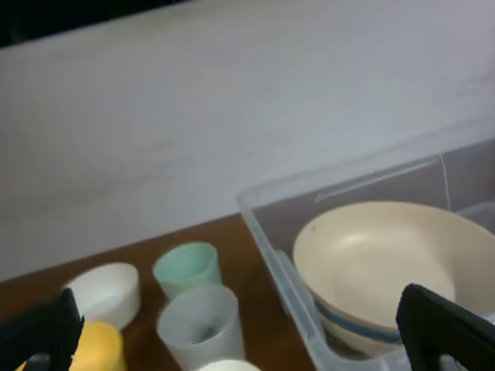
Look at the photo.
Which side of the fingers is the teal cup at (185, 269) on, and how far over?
7.3 centimetres left
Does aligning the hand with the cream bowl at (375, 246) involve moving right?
yes
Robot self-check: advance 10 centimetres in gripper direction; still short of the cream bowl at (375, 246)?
yes
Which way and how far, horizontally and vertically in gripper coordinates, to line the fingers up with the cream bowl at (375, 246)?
16.7 centimetres right, 17.9 centimetres down
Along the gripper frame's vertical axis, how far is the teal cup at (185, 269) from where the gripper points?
21.1 centimetres down
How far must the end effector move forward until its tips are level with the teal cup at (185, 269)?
26.6 centimetres
